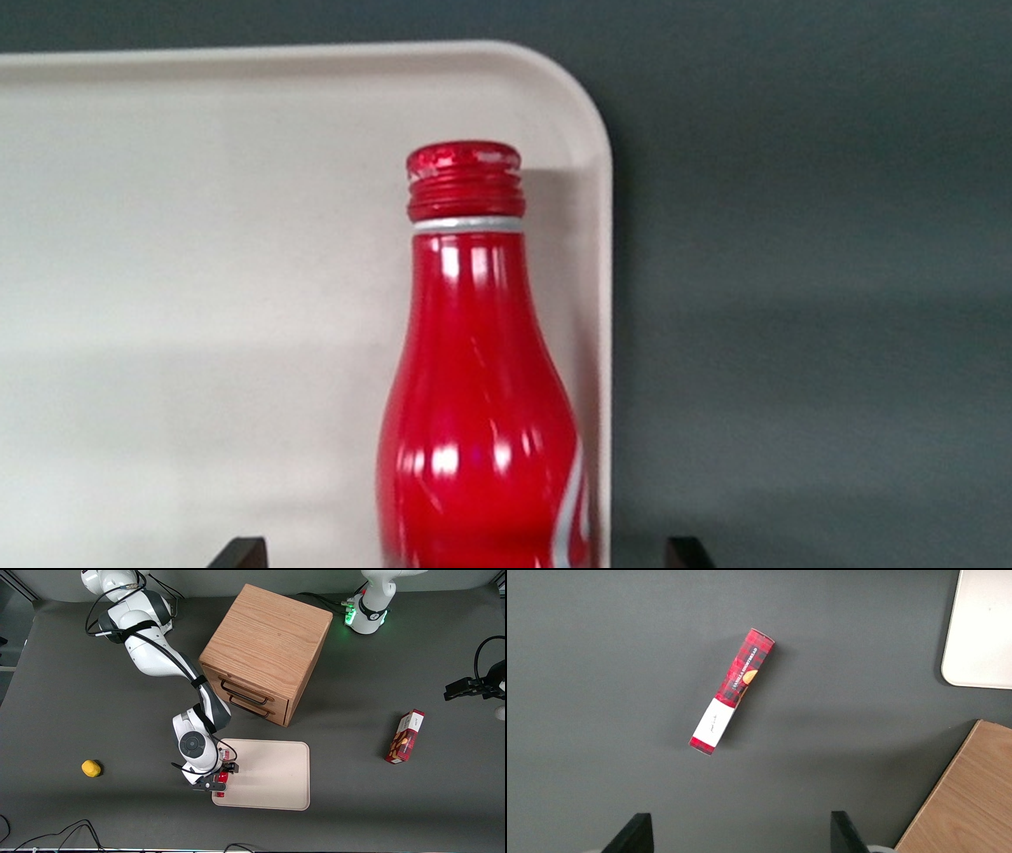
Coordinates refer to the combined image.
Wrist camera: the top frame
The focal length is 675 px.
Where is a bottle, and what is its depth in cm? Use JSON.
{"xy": [486, 459], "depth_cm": 14.6}
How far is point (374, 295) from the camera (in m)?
0.193
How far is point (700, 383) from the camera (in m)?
0.190
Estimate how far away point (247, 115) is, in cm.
19.3
